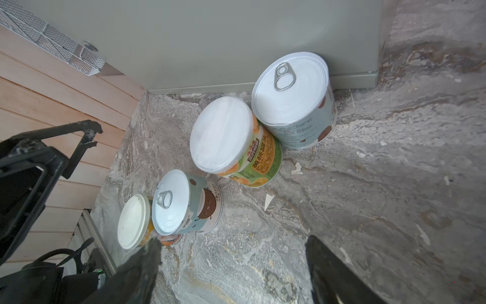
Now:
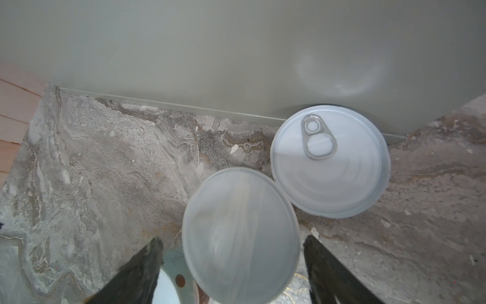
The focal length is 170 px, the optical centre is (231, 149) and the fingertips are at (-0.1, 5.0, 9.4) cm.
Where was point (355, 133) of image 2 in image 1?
[309, 66]
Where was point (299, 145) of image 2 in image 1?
[272, 85]
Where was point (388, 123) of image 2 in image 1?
[349, 63]
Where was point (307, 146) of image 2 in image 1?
[276, 84]
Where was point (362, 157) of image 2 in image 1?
[312, 79]
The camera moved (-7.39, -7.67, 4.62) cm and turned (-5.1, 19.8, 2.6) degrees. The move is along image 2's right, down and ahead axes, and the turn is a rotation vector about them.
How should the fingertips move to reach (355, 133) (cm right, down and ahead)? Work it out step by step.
In image 1: (309, 66)
Lens distortion: small
Corrected for the turn = (309, 66) rotated by (5.1, -19.8, -2.6) degrees = (243, 53)
Shift in x = 243 - 355 = -112 px
Pixels from centre = 243 - 231 = 12 px
Depth = (focal length * move right - pixels from centre * move ahead) / shift = (170 * (-7.39) - 12 * 4.62) / (-112) = (-1256.3 - 55.44) / (-112) = -1311.74 / (-112) = 11.7 cm
Right of the camera = (x - centre x) * depth / focal length = (355 - 231) * 11.7 / 170 = 8.5 cm
Down from the camera = (y - centre y) * depth / focal length = (133 - 149) * 11.7 / 170 = -1.1 cm
Offset = (right, down, depth) - fingertips = (8.5, -1.1, 11.7) - (-0.1, 5.0, 9.4) = (8.6, -6.1, 2.3) cm
Is that point where the fingertips would close? no
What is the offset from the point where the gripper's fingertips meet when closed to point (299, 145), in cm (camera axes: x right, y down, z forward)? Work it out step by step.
In image 1: (272, 85)
Lens distortion: small
Corrected for the turn = (272, 85) rotated by (5.1, -19.8, -2.6) degrees = (209, 68)
Shift in x = 209 - 299 = -90 px
Pixels from centre = 209 - 231 = -22 px
Depth = (focal length * move right - pixels from centre * move ahead) / shift = (170 * (-7.39) - (-22) * 4.62) / (-90) = (-1256.3 - (-101.64)) / (-90) = -1154.66 / (-90) = 12.8 cm
Right of the camera = (x - centre x) * depth / focal length = (299 - 231) * 12.8 / 170 = 5.1 cm
Down from the camera = (y - centre y) * depth / focal length = (145 - 149) * 12.8 / 170 = -0.3 cm
Offset = (right, down, depth) - fingertips = (5.1, -0.3, 12.8) - (-0.1, 5.0, 9.4) = (5.2, -5.3, 3.4) cm
Is that point where the fingertips would close? no
